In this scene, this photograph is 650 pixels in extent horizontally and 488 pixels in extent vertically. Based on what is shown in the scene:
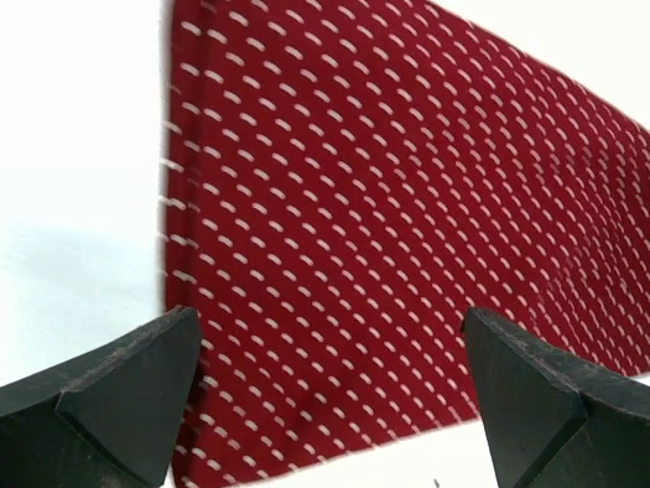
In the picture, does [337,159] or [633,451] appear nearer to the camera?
[633,451]

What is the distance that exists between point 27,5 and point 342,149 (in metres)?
0.145

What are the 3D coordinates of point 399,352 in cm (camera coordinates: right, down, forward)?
(4.4, 6.4, 28.1)

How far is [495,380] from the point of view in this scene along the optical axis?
11.8 centimetres

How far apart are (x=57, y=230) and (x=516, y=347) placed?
7.55 inches

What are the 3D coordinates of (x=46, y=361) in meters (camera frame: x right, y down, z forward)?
(-0.123, 0.052, 0.216)

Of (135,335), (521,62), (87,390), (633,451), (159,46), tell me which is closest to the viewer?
(633,451)

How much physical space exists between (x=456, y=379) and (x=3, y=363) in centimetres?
23.9

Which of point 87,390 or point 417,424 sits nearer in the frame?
point 87,390

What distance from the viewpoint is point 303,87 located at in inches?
9.59

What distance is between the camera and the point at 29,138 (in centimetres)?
20.3

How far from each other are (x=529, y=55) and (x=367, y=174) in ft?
0.484

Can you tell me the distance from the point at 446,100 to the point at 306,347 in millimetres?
157

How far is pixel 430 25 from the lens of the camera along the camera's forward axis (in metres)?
0.266

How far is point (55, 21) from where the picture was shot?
202mm

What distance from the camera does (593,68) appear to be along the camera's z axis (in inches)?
13.41

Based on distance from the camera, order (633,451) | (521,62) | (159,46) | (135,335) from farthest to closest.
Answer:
(521,62), (159,46), (135,335), (633,451)

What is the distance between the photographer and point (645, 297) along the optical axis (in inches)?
14.11

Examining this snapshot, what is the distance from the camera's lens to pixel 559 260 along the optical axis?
31.6 cm

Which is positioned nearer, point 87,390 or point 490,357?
point 87,390

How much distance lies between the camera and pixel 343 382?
10.57 inches

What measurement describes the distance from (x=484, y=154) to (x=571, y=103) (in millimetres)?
74

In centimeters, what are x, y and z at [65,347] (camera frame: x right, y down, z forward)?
(-11.6, 4.6, 21.8)
